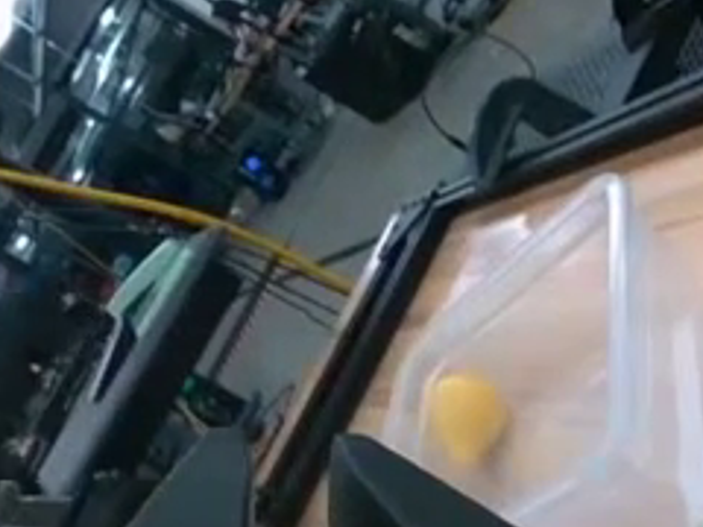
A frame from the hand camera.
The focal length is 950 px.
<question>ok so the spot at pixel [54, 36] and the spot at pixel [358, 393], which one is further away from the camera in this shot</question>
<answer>the spot at pixel [54, 36]</answer>
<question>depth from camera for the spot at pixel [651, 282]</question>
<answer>0.403m</answer>
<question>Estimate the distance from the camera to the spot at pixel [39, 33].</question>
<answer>4.398m</answer>
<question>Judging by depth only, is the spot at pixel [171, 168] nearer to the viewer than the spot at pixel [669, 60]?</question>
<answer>no</answer>
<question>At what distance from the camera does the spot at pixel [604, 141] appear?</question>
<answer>0.619m</answer>
